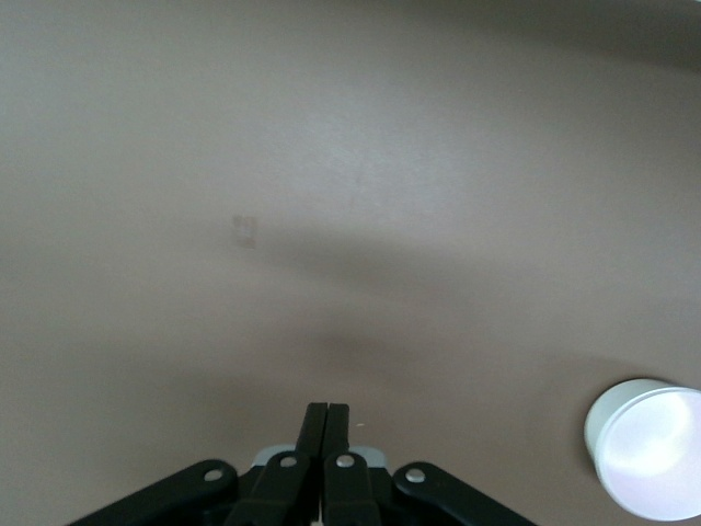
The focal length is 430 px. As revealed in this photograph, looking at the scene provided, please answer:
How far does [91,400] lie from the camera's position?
16.81 inches

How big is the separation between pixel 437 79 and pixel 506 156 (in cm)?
9.0

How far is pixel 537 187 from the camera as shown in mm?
377

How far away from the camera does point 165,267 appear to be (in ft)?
1.315

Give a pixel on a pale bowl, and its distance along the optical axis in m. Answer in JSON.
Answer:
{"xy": [648, 447], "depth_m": 0.405}

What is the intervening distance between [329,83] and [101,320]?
312mm

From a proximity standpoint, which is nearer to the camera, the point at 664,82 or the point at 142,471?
the point at 664,82

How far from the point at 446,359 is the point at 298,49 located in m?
0.312

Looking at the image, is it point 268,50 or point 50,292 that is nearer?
point 268,50

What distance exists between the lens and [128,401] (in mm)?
425

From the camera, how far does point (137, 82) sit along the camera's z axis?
1.227 ft

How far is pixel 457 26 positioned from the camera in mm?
359

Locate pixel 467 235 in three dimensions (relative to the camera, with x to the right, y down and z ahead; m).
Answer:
(0.103, -0.030, 0.387)

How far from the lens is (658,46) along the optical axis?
35.4cm

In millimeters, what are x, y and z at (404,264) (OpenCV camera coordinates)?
(47, -3, 393)

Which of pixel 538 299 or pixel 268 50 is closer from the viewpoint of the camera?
pixel 268 50

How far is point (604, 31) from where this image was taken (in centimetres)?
35.4

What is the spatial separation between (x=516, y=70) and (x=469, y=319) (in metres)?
0.223
